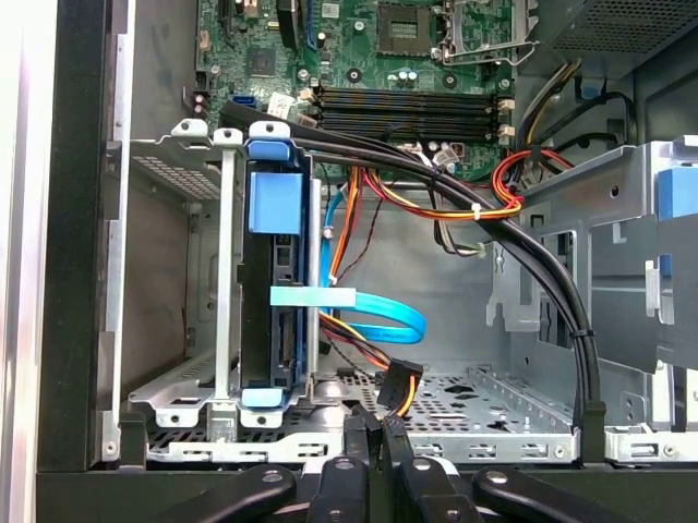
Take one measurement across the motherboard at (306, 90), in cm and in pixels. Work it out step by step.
Physical size: about 24.1 cm
Endpoints: (195, 90), (512, 90)
Apparent size = 512 - 195 = 317 px
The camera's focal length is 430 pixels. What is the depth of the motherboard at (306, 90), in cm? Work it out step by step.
Depth = focal length * physical size / apparent size = 430 * 24.1 / 317 = 32.7 cm
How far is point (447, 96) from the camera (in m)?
0.328
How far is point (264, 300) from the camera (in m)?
0.187
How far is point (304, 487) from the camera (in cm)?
10.7
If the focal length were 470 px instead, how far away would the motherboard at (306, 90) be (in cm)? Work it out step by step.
Depth = focal length * physical size / apparent size = 470 * 24.1 / 317 = 35.7 cm
